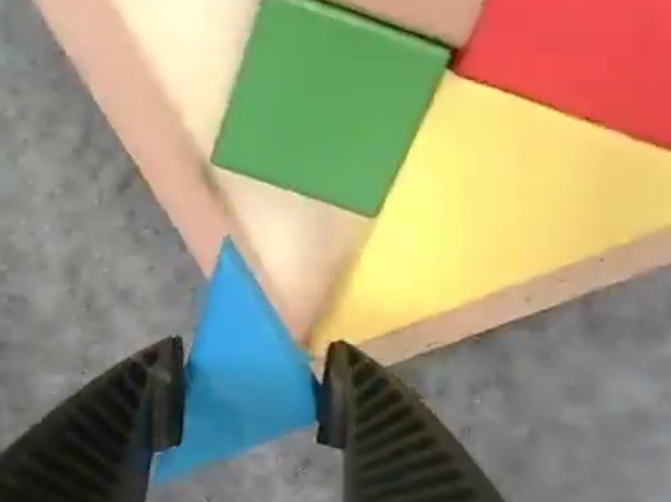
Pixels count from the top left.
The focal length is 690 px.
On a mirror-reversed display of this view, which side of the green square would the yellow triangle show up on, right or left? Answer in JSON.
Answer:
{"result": "left"}
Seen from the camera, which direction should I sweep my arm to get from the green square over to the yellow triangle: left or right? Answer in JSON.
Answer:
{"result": "right"}
